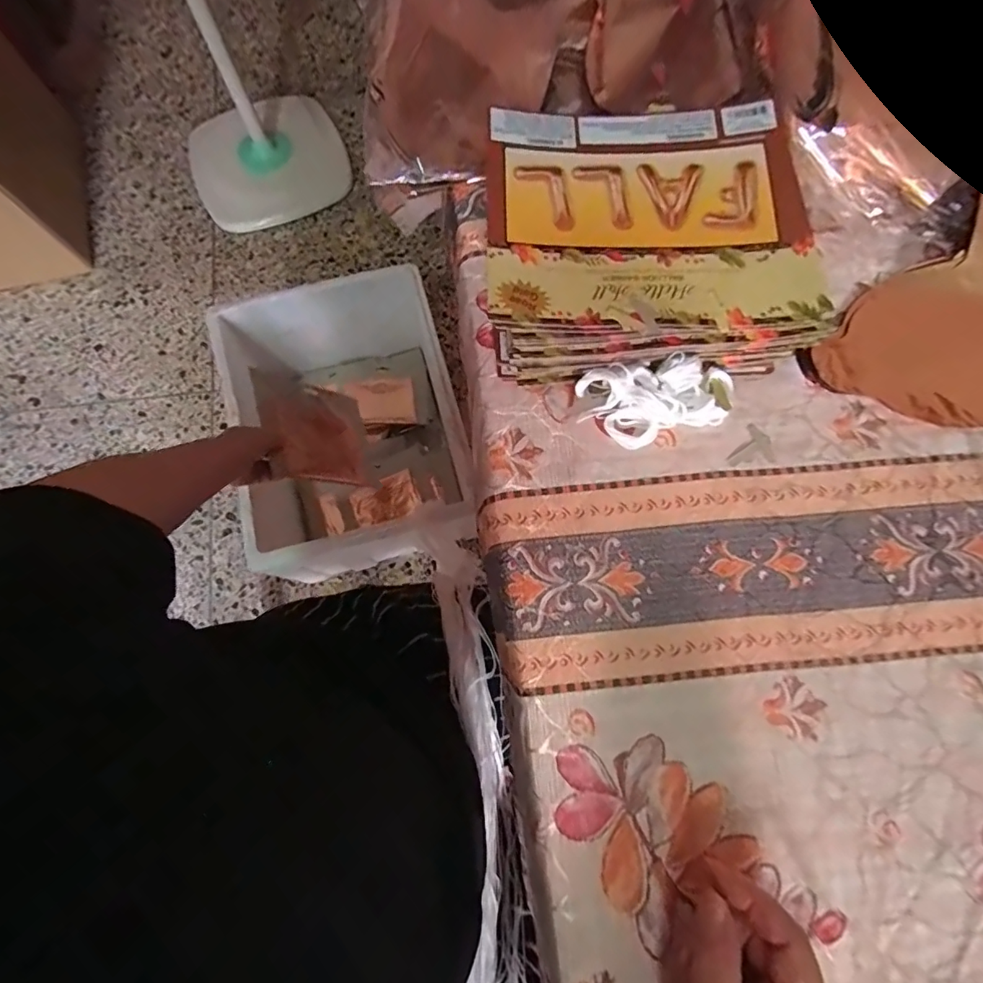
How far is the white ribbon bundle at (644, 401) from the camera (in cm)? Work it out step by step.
Endpoints: (577, 418), (733, 389)
Physical size ≈ 10.6 cm
Size in the image = √((733 - 577)² + (418 - 389)²) = 159 px
Focal length ≈ 490 px
Distance from the camera = focal length · physical size / size in the image = 490 · 10.6 / 159 = 32.7 cm
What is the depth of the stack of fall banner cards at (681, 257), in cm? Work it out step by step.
Endpoints: (487, 248), (817, 250)
Physical size ≈ 22.4 cm
Size in the image = √((817 - 487)² + (250 - 248)²) = 330 px
Distance from the camera = focal length · physical size / size in the image = 490 · 22.4 / 330 = 33.3 cm
